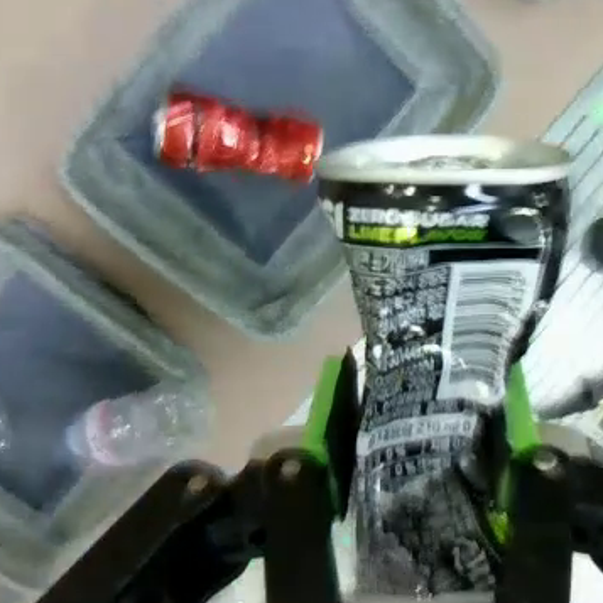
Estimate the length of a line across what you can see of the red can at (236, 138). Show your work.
True span ~ 4.6 cm
Edges: (232, 168), (242, 108)
Span in the image = sqrt((242 - 232)**2 + (168 - 108)**2) = 61 px
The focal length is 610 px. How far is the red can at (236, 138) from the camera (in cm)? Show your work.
Depth = focal length * true span / span in the image = 610 * 4.6 / 61 = 46.0 cm
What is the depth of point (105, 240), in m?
0.465
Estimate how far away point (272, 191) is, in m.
0.500
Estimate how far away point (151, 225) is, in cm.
45.5
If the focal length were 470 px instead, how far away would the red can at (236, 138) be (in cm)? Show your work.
Depth = focal length * true span / span in the image = 470 * 4.6 / 61 = 35.4 cm
